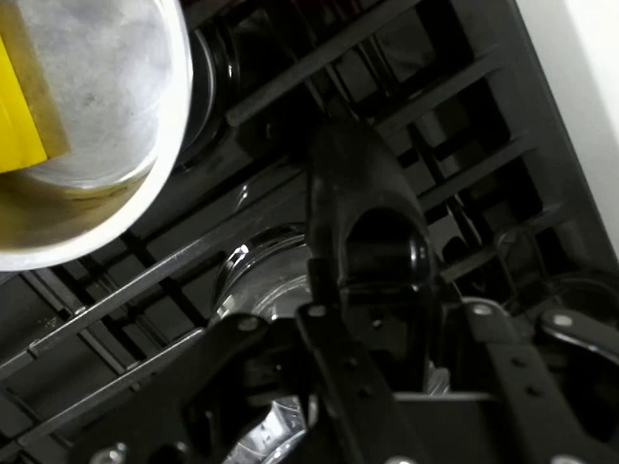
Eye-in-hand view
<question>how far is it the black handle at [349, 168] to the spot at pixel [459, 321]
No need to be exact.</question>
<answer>78 mm</answer>
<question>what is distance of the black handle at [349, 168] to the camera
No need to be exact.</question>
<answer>183 mm</answer>
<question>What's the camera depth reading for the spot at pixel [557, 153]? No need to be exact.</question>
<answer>277 mm</answer>
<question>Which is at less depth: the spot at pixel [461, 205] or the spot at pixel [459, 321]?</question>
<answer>The spot at pixel [459, 321]</answer>
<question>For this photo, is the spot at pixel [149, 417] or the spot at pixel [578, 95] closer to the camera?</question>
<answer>The spot at pixel [149, 417]</answer>
